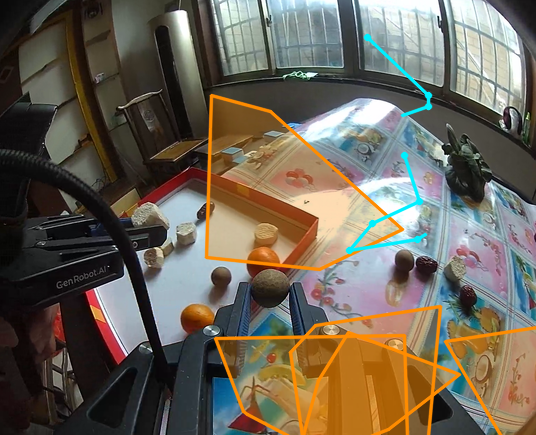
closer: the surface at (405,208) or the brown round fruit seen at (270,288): the brown round fruit seen at (270,288)
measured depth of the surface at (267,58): 146.6 cm
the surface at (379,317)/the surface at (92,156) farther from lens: the surface at (92,156)
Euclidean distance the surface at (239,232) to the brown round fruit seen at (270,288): 16.8 cm
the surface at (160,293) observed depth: 21.0 cm
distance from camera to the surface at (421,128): 43.0 cm
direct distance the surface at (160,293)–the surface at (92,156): 196.9 cm
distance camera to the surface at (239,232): 27.4 cm
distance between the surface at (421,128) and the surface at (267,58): 158.1 cm
